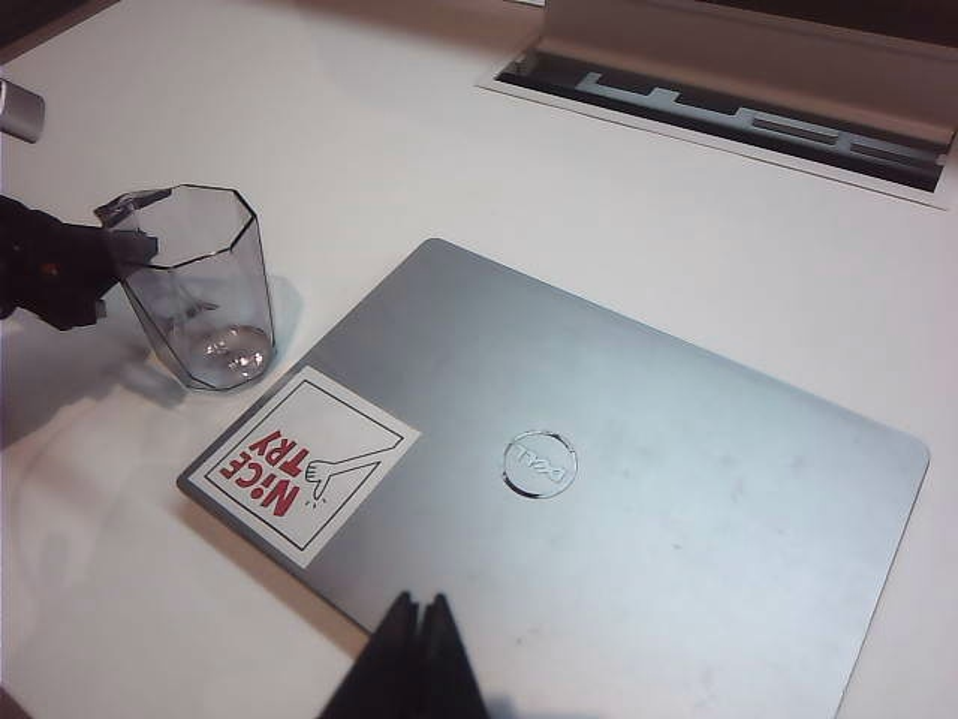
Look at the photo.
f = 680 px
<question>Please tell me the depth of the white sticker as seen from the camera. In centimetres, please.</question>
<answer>37</answer>
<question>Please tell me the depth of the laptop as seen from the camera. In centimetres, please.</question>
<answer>33</answer>
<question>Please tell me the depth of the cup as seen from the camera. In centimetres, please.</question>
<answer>37</answer>
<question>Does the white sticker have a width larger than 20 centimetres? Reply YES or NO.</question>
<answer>NO.</answer>
